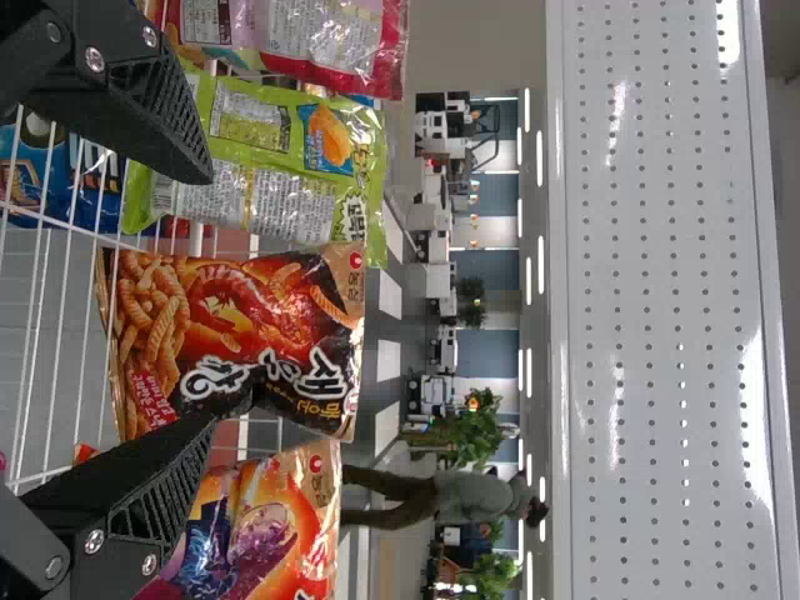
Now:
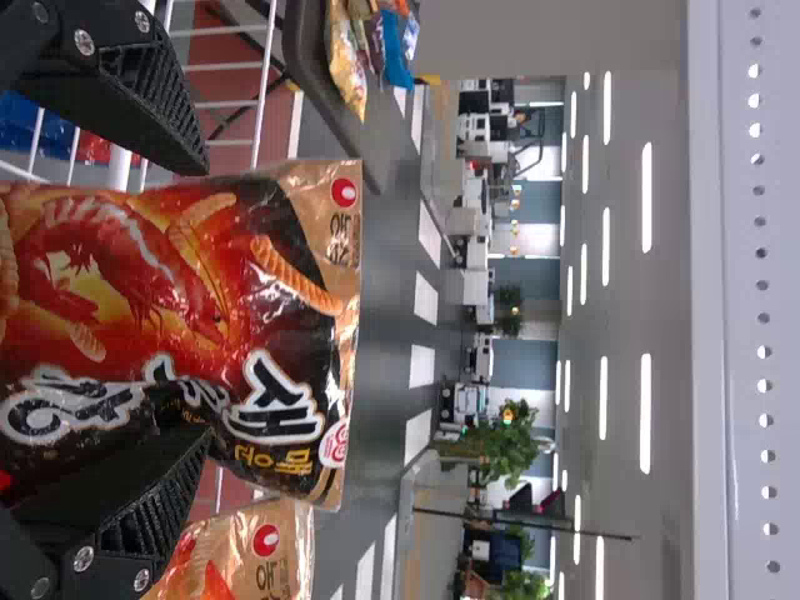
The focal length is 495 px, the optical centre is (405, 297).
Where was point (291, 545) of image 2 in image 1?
[329, 467]
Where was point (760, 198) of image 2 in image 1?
[589, 255]
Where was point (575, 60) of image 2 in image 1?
[520, 76]
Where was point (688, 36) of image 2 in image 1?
[551, 159]
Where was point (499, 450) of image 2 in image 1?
[466, 437]
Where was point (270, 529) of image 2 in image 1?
[317, 457]
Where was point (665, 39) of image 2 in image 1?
hidden
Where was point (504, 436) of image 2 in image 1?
[470, 424]
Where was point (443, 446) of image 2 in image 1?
[411, 437]
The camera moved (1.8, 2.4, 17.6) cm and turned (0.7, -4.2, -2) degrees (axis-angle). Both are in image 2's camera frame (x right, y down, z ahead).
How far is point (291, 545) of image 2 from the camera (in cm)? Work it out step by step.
In image 1: (329, 467)
Lens distortion: small
With the camera's turn undone = (329, 467) rotated by (-0.7, 4.2, 2) degrees = (360, 470)
Shift in y = 470 − 545 = -75 px
Pixels from centre = 470 − 297 = 173 px
Depth = (focal length × move down − pixels from centre × move ahead) / shift = (495 × 2.4 − 173 × 17.6) / (-75) = (1188 − 3044.8) / (-75) = -1856.8 / (-75) = 24.8 cm
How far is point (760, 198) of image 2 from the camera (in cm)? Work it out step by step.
In image 1: (589, 255)
Lens distortion: small
With the camera's turn undone = (589, 255) rotated by (-0.7, 4.2, 2) degrees = (633, 267)
Shift in x = 633 − 760 = -127 px
Pixels from centre = 633 − 405 = 228 px
Depth = (focal length × move right − pixels from centre × move ahead) / shift = (495 × 1.8 − 228 × 17.6) / (-127) = (891 − 4012.8) / (-127) = -3121.8 / (-127) = 24.6 cm
